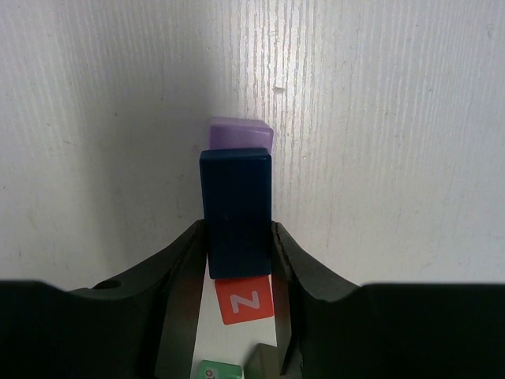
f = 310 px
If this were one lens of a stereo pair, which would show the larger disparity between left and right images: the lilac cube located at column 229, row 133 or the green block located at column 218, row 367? the lilac cube
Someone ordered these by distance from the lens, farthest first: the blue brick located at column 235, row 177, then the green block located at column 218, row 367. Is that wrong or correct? wrong
